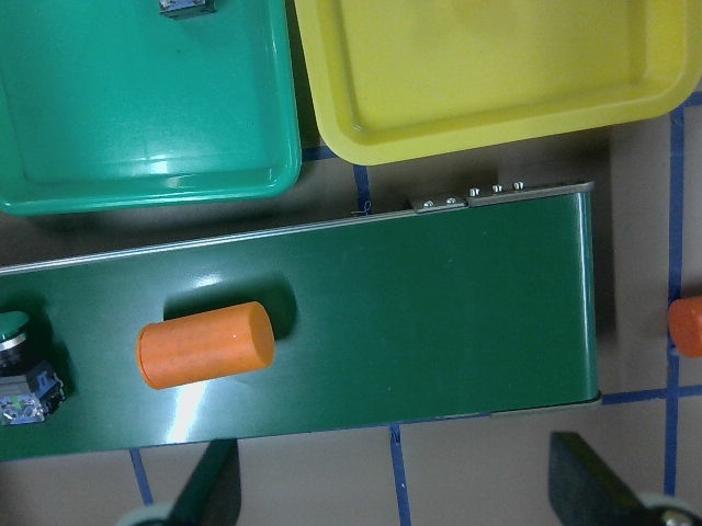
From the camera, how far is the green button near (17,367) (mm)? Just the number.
353
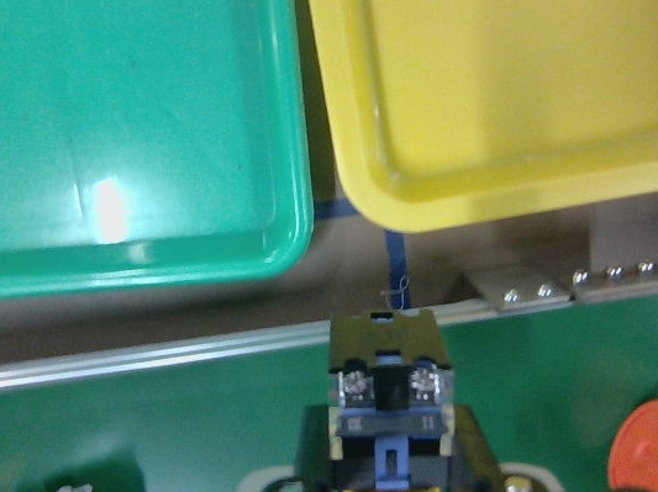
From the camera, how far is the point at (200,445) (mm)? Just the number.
263
